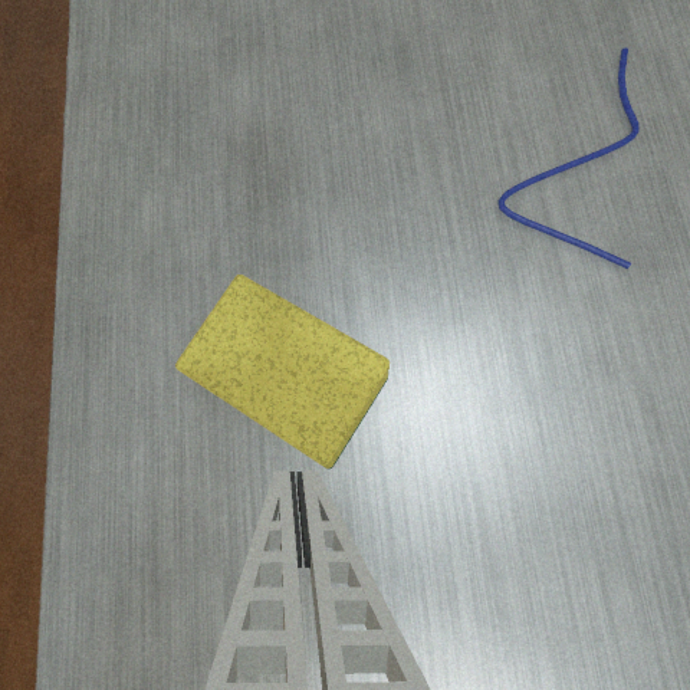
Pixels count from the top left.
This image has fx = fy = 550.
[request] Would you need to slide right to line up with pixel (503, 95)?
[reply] Yes
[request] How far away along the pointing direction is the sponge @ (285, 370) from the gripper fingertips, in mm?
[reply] About 97 mm, forward only.
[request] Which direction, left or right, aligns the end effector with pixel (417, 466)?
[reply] I'd say right.
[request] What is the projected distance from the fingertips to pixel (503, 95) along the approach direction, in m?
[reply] It's 0.204 m.
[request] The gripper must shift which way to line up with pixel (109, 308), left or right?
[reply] From what I can see, left.
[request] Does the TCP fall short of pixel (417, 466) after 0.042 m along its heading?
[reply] Yes
